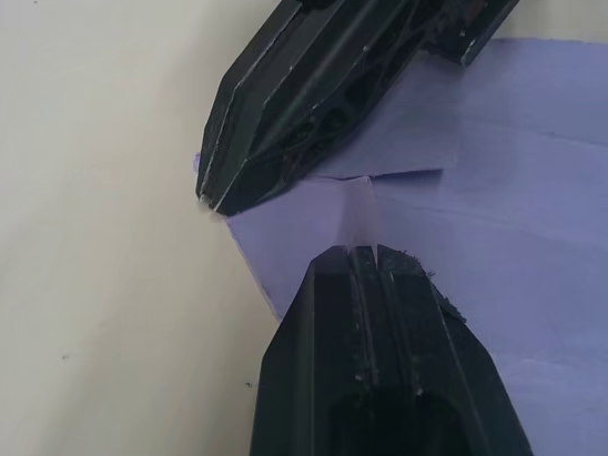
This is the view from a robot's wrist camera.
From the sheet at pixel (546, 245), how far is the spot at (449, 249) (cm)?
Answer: approximately 2.2 centimetres
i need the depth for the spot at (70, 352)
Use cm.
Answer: approximately 9.2 centimetres
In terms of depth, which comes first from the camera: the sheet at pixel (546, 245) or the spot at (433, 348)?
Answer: the spot at (433, 348)
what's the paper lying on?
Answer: The paper is lying on a pale, cream-coloured surface.
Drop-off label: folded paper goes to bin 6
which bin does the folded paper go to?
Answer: Bin 6
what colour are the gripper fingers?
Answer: The gripper fingers are black.
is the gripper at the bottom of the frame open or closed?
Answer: Looks closed, or nearly so.
